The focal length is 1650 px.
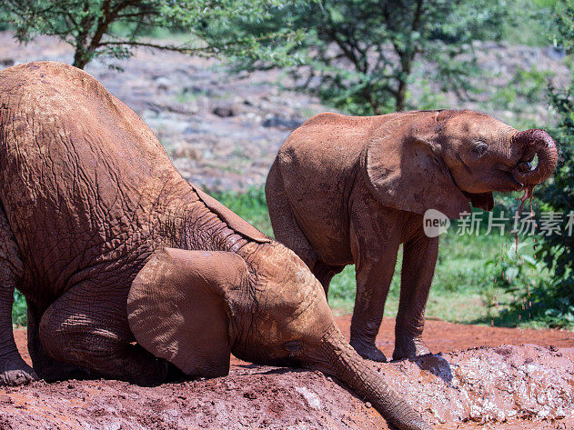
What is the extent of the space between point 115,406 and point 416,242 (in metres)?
4.75

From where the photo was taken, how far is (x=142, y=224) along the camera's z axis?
11610 mm

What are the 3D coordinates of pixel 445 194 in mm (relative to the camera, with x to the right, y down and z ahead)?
(1256, -166, 13124)

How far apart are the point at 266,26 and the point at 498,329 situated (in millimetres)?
14762

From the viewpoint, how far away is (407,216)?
13.8m

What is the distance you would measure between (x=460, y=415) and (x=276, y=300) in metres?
2.16

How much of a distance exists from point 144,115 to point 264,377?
31173 mm

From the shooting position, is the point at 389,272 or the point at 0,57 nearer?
the point at 389,272

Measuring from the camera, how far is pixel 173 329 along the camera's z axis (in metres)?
11.2

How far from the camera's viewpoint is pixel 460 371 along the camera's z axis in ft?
42.1

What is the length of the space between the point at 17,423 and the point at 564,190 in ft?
41.2

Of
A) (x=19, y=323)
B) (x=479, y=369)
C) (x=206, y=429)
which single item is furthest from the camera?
(x=19, y=323)

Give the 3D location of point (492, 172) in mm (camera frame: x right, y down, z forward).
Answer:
(1555, -323, 12512)

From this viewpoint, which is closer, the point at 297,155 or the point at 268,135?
the point at 297,155

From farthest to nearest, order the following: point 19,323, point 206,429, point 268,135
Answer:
point 268,135 > point 19,323 > point 206,429

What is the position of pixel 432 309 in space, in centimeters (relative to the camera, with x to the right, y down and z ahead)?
(202, 132, 2298)

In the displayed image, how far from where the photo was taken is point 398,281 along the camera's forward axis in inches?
983

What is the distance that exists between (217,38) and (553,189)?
5371mm

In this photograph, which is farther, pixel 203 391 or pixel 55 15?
pixel 55 15

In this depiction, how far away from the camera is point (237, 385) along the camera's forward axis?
10967mm

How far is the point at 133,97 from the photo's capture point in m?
43.9

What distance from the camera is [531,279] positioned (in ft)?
78.2

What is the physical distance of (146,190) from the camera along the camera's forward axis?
38.5ft
